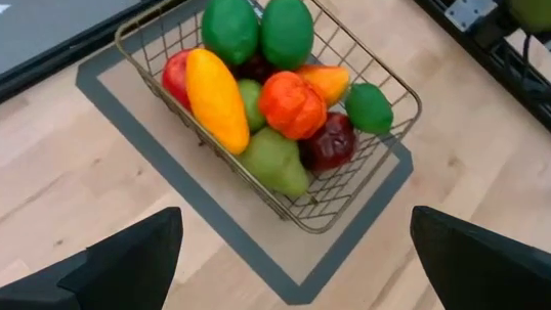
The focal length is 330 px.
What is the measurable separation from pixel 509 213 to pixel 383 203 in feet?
0.750

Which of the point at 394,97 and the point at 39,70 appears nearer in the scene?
the point at 39,70

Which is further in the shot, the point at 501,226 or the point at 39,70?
the point at 501,226

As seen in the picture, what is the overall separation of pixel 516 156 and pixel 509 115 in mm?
80

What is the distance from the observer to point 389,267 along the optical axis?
1.457 feet

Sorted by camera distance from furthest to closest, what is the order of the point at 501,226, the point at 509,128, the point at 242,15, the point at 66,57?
the point at 509,128 → the point at 501,226 → the point at 66,57 → the point at 242,15

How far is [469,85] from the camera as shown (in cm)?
60.0

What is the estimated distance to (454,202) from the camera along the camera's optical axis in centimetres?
50.7

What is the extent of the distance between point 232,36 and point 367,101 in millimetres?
168

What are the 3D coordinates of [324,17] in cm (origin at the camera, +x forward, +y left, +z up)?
(56.0, -8.1, 23.0)

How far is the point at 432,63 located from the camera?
0.592 meters

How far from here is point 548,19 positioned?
181 millimetres

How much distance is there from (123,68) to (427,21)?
1.765 feet

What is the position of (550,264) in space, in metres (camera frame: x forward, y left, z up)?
(0.065, -0.054, -0.022)

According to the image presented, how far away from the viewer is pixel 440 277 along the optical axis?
0.299 feet

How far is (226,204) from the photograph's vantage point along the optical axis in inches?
16.28

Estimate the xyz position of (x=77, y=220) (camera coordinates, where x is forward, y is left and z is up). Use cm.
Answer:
(36.2, 22.1, -7.3)

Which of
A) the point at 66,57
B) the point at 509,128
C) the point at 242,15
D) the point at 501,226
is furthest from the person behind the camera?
the point at 509,128

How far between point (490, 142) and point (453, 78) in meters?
0.129

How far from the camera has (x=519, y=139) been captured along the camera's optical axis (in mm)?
590

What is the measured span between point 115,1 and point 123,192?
1.344 metres

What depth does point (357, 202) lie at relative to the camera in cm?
46.4

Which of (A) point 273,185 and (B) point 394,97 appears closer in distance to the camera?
(A) point 273,185
